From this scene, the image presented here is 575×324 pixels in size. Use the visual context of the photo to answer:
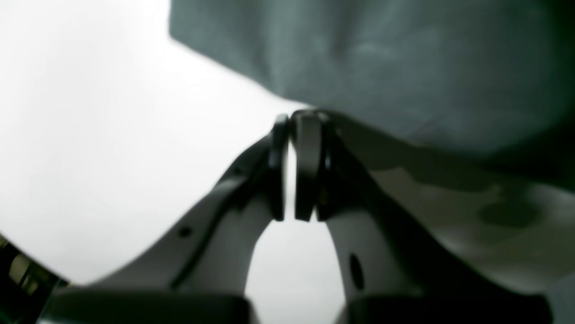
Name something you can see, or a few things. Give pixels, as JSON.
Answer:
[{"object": "T-shirt", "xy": [382, 58]}]

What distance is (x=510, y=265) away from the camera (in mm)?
140

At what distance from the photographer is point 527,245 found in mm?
131
